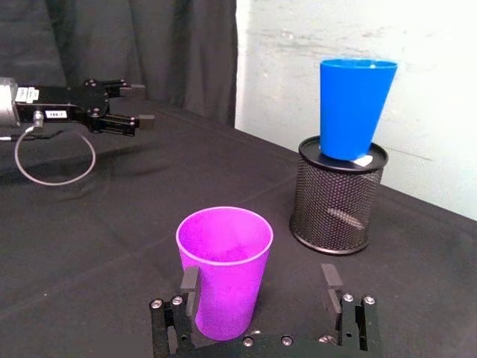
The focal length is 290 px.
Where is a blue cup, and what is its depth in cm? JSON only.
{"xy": [355, 86], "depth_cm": 22.9}
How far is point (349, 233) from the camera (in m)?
0.29
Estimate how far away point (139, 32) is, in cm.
78.4
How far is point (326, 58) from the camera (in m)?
0.75
